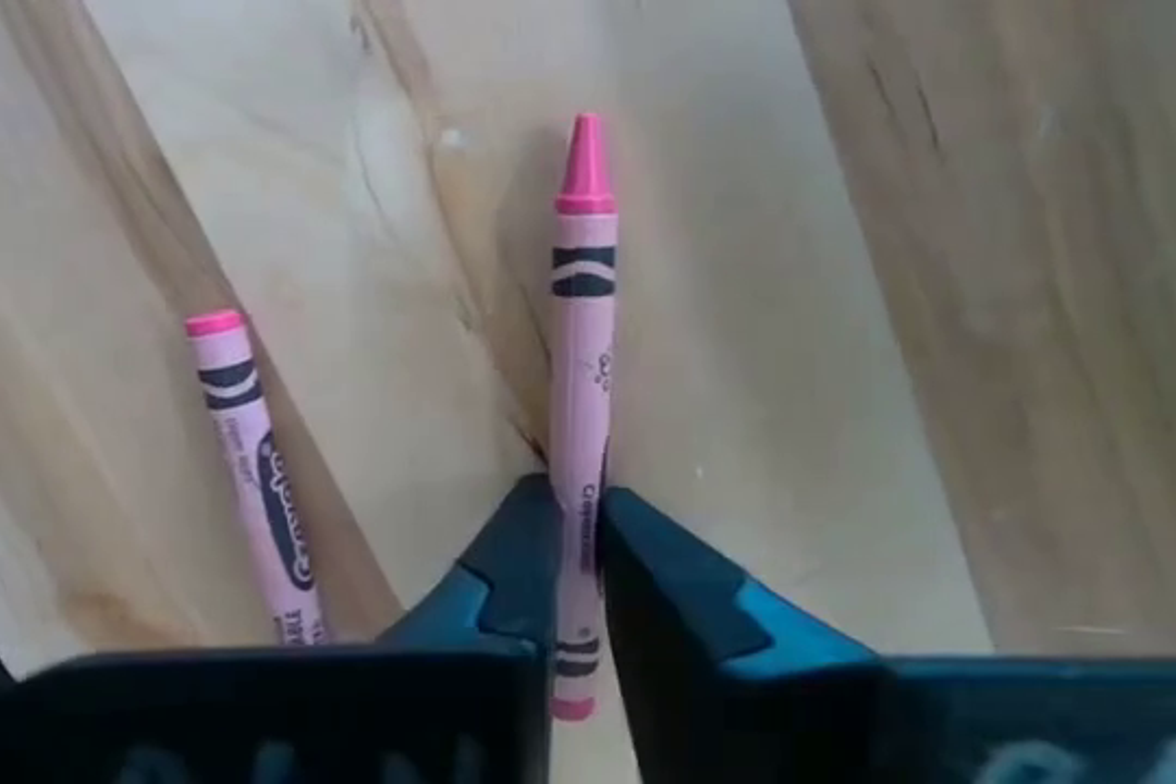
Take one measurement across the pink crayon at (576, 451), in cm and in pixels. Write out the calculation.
Real span ≈ 8.7 cm
Opposite edges: (565, 719), (590, 114)
Apparent span = √((590 - 565)² + (719 - 114)²) = 606 px
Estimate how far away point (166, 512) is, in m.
0.12
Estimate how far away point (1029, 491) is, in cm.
9.1
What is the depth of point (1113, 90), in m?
0.07
